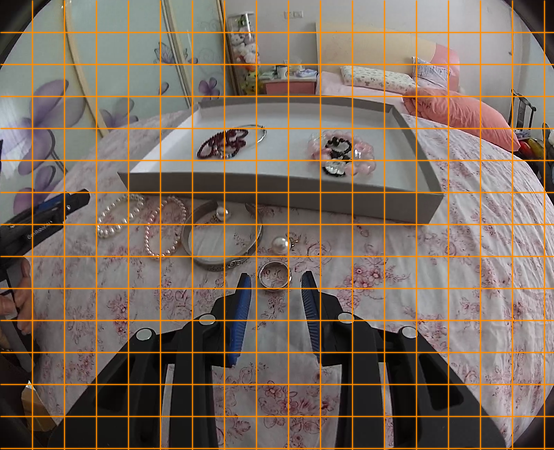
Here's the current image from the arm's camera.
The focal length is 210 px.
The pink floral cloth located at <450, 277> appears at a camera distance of 4.6 in.
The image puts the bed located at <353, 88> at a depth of 50.1 in.
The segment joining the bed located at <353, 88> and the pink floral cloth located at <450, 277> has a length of 63.5 in.
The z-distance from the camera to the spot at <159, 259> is 6.1 in.
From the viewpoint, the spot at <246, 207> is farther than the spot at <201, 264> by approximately 1.2 in.
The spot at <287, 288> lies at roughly 5.2 in from the camera.
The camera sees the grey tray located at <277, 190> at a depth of 6.4 in.
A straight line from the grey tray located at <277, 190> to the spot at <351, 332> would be 4.6 in long.
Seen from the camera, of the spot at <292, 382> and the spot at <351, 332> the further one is the spot at <292, 382>.
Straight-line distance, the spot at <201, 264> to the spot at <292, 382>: 3.9 in.
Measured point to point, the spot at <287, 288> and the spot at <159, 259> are 4.2 in apart.
